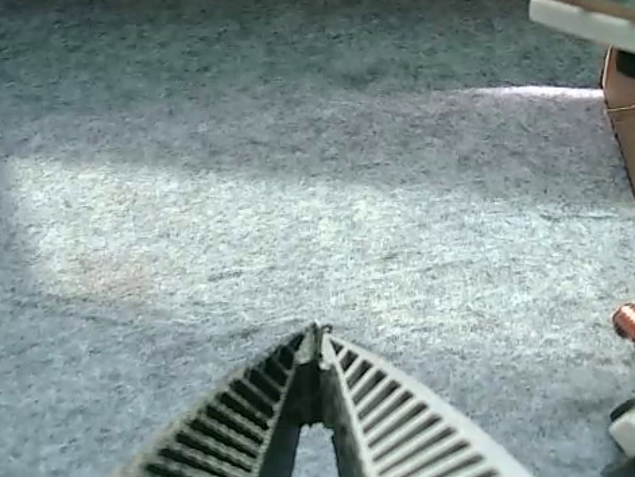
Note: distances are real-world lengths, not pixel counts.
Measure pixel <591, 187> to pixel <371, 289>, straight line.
10.2cm
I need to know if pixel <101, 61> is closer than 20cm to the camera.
No
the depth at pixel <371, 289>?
21.8cm
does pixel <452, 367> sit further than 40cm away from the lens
No
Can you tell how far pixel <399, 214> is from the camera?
23.9cm
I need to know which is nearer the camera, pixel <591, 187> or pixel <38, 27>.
Pixel <591, 187>
